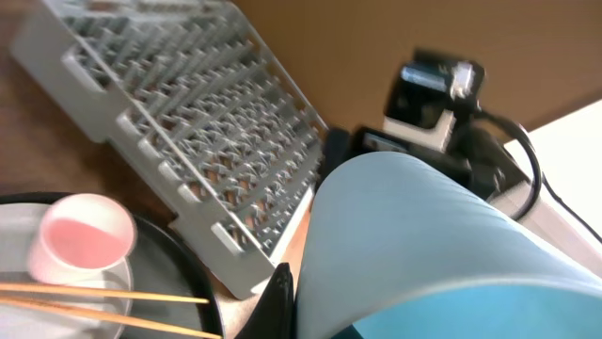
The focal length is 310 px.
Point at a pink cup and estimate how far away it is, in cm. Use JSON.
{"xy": [85, 240], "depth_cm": 28.7}
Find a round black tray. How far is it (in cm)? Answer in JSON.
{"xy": [167, 271], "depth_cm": 41.4}
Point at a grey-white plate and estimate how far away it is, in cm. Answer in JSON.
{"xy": [28, 324], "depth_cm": 28.7}
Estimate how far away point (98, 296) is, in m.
0.330
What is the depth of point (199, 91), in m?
0.600
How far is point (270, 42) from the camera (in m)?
0.792
